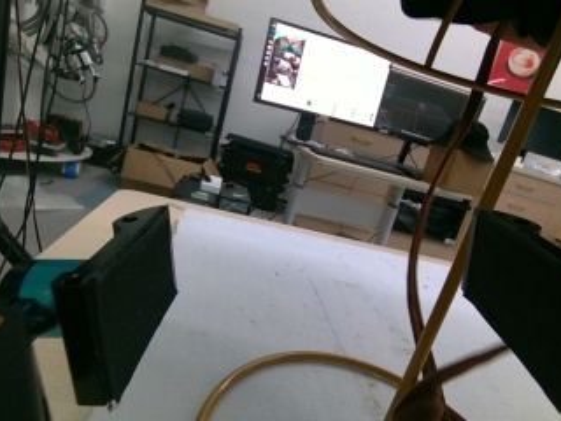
(1) Give the depth of the spot at pixel x=260, y=334 relative to the camera. Roughly is fine.
Solution: 1 foot
(2) quick q: the spot at pixel x=234, y=158 farther from cam than the spot at pixel x=372, y=314?
A. Yes
B. No
Solution: A
(3) Camera distance of the spot at pixel x=360, y=169?
A. 23 feet
B. 3 feet
C. 12 feet
D. 6 feet
Solution: D
